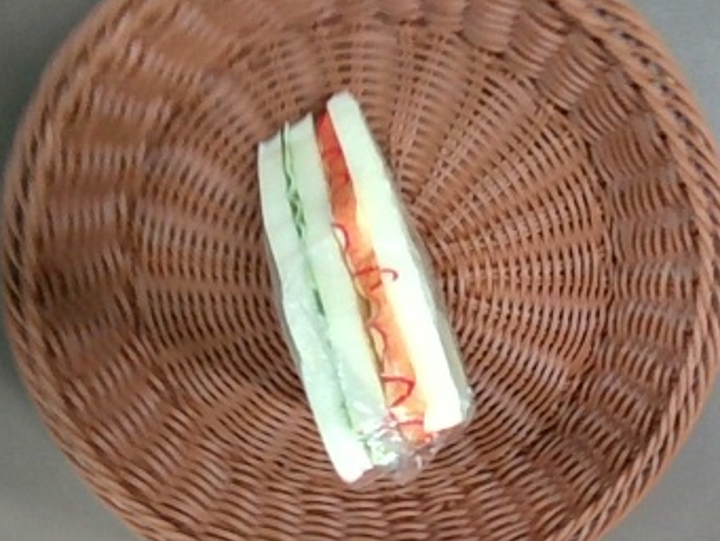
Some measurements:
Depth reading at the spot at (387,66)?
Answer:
about 351 millimetres
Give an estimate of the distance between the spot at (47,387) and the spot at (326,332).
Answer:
about 132 millimetres
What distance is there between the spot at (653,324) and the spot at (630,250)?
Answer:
about 34 millimetres
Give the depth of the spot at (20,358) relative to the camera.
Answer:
about 344 millimetres
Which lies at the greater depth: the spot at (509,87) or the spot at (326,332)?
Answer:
the spot at (509,87)
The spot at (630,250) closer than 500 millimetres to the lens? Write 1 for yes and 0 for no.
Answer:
1
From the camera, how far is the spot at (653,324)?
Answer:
about 344 millimetres
